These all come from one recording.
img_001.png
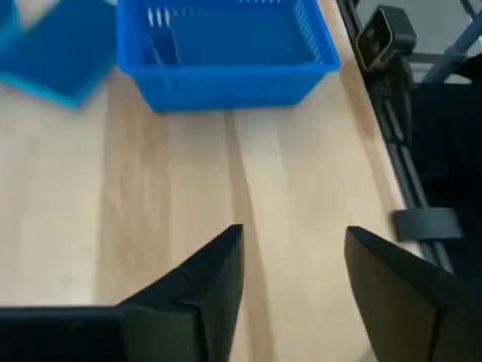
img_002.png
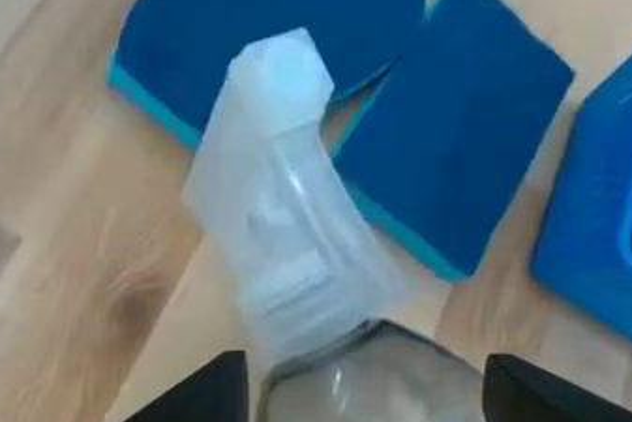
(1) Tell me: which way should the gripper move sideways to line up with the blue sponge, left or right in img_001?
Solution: left
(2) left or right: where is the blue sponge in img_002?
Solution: right
